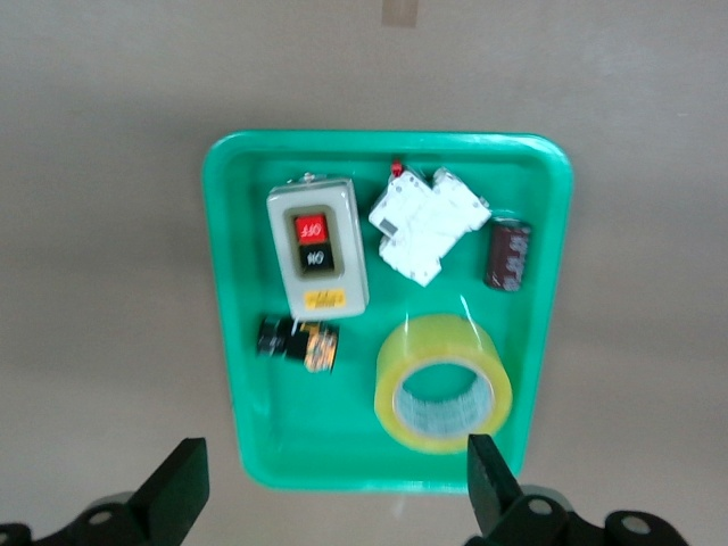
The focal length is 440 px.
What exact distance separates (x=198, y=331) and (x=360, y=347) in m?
0.146

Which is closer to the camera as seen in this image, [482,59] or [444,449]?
[482,59]

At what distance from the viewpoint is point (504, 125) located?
12.46 inches

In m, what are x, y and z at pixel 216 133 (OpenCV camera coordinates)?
(-0.112, -0.107, 0.327)

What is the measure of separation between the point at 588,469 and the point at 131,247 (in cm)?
47.8

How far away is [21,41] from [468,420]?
17.52 inches

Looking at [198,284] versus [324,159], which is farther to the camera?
[198,284]

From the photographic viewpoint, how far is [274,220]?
0.300m

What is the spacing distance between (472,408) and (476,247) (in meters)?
0.143

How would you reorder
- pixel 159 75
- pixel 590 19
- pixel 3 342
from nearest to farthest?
pixel 590 19, pixel 159 75, pixel 3 342

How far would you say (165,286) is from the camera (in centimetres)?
37.8

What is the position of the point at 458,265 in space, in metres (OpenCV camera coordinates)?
(0.075, -0.010, 0.361)

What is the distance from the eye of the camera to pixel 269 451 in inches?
17.09

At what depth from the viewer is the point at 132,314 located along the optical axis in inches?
15.36

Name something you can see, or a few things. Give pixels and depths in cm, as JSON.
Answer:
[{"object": "white breaker", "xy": [428, 224], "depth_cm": 31.2}, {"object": "grey switch box", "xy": [316, 250], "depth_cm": 30.6}, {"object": "dark capacitor", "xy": [509, 255], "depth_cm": 32.7}]

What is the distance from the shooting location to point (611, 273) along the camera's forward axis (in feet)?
1.172

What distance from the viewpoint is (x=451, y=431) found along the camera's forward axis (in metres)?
0.380

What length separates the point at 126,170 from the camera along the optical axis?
340 millimetres
